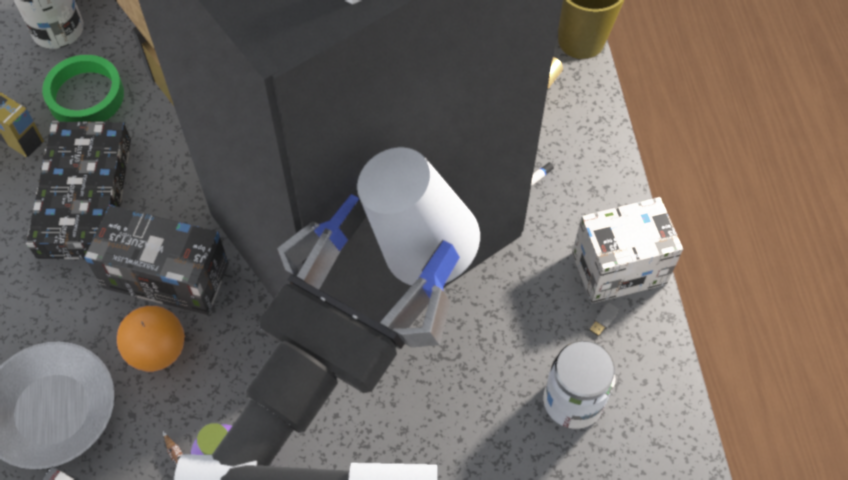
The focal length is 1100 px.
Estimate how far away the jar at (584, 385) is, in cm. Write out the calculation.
Real span ≈ 6.3 cm
Edge pixels: (549, 374), (609, 394)
Span in pixels = √((609 − 549)² + (394 − 374)²) = 63 px
Depth = focal length × real span / span in pixels = 1100 × 6.3 / 63 = 110.0 cm
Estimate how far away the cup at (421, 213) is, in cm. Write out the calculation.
Real span ≈ 7.3 cm
Edge pixels: (376, 236), (456, 196)
Span in pixels = √((456 − 376)² + (236 − 196)²) = 89 px
Depth = focal length × real span / span in pixels = 1100 × 7.3 / 89 = 90.2 cm
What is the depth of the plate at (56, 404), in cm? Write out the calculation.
Real span ≈ 13.8 cm
Edge pixels: (56, 465), (57, 342)
Span in pixels = √((57 − 56)² + (465 − 342)²) = 123 px
Depth = focal length × real span / span in pixels = 1100 × 13.8 / 123 = 123.4 cm
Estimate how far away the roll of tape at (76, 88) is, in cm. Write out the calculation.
Real span ≈ 10.0 cm
Edge pixels: (42, 88), (123, 88)
Span in pixels = 123 − 42 = 81 px
Depth = focal length × real span / span in pixels = 1100 × 10.0 / 81 = 135.8 cm
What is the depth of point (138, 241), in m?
1.197
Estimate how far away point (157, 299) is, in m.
1.238
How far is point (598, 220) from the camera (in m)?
1.200
